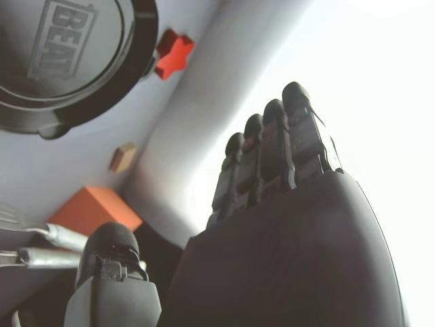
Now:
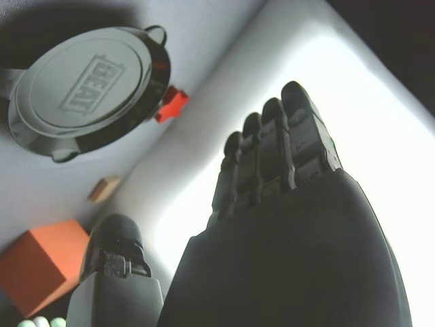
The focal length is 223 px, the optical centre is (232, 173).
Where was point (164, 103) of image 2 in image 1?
[161, 54]
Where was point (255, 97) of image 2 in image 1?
[279, 31]
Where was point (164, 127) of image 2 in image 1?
[173, 83]
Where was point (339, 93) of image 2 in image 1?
[396, 11]
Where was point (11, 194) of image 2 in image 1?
[19, 175]
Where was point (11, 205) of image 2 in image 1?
[25, 184]
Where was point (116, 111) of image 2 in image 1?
[105, 70]
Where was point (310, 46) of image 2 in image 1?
out of view
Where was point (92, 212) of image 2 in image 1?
[119, 181]
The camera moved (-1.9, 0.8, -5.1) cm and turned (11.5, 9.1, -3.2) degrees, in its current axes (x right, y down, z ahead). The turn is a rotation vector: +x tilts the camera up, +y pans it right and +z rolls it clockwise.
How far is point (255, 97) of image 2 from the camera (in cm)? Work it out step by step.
Match in image 1: (279, 31)
Lens distortion: small
With the camera's turn undone = (279, 31) rotated by (-11.5, -9.1, 3.2) degrees = (246, 91)
Parallax in x = 246 − 255 = -9 px, too small to triangulate
Depth by eye ≈ 37.7 cm
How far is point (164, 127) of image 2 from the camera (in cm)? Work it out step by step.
Match in image 1: (173, 83)
Lens distortion: small
With the camera's turn undone = (173, 83) rotated by (-11.5, -9.1, 3.2) degrees = (142, 124)
Parallax in x = 142 − 164 = -22 px
Pixels from centre = 142 − 232 = -90 px
Depth = (focal length × move right − pixels from centre × move ahead) / parallax = (223 × (-1.9) − (-90) × (-5.1)) / (-22) = (-423.7 − 459) / (-22) = -882.7 / (-22) = 40.1 cm
